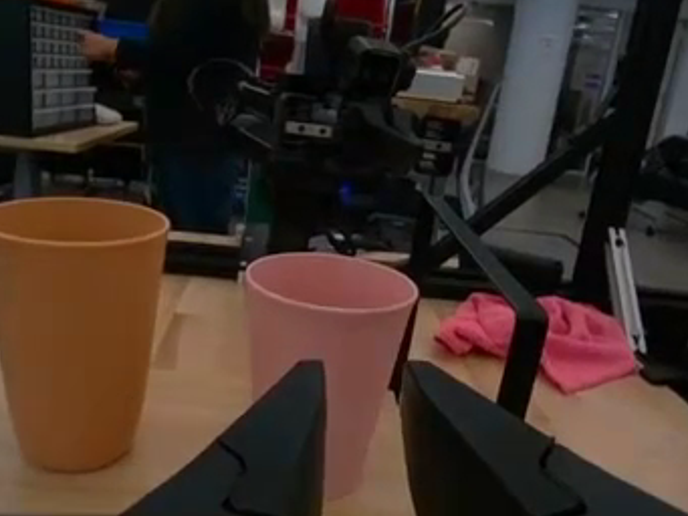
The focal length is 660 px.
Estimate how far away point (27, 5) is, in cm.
172.9
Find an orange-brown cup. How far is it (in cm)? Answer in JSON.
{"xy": [75, 248], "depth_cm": 26.8}
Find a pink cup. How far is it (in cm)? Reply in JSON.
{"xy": [325, 327], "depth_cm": 27.8}
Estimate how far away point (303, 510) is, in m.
0.070
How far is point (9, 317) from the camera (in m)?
0.287
